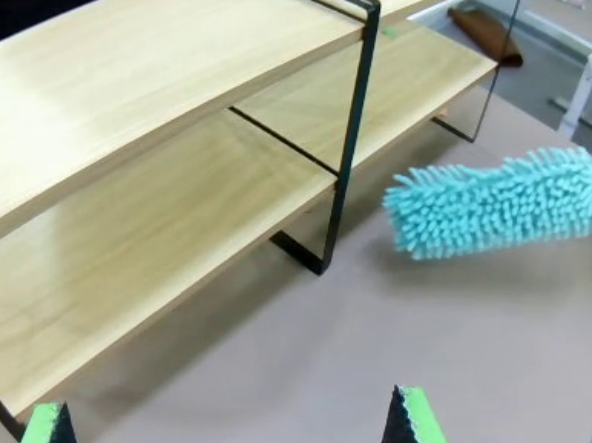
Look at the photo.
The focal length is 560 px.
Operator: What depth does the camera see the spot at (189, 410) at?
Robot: 560 mm.
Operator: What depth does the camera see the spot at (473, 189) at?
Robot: 632 mm.
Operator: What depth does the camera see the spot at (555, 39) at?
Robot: 3112 mm.
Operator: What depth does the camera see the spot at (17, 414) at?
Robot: 373 mm.
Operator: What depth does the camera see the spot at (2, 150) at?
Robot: 311 mm.
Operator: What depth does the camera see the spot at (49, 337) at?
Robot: 424 mm.
